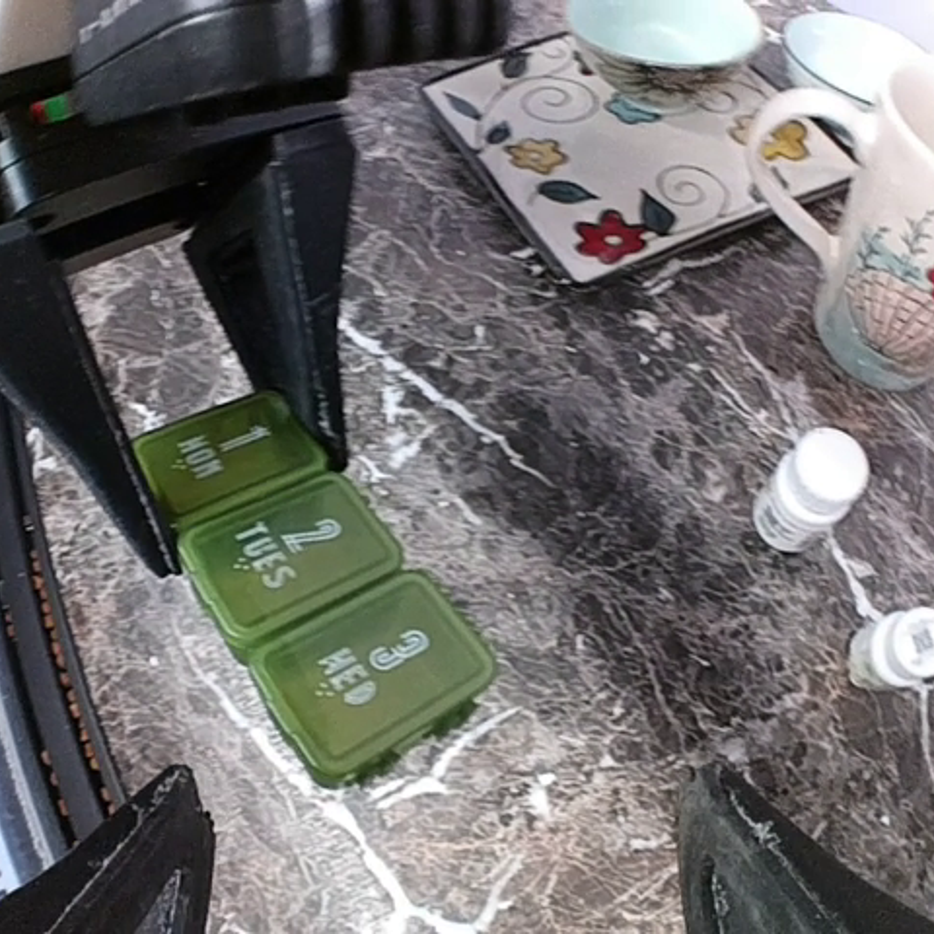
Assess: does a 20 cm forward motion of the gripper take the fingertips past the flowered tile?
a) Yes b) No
b

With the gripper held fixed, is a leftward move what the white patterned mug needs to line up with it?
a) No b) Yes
b

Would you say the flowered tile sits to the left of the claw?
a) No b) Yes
a

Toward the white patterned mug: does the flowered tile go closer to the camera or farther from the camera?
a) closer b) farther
a

